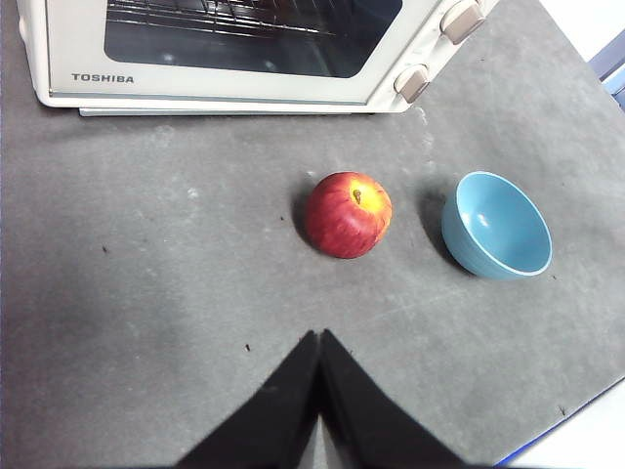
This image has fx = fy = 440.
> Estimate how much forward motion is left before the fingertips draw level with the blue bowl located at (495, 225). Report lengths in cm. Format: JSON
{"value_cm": 38.0}
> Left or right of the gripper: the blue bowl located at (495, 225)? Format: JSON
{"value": "right"}
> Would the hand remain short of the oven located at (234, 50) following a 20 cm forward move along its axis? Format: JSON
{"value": true}
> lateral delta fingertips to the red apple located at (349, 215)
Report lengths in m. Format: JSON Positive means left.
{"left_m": -0.023}
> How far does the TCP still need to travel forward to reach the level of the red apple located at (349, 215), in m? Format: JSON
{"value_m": 0.241}
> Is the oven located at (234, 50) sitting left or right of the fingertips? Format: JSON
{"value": "left"}
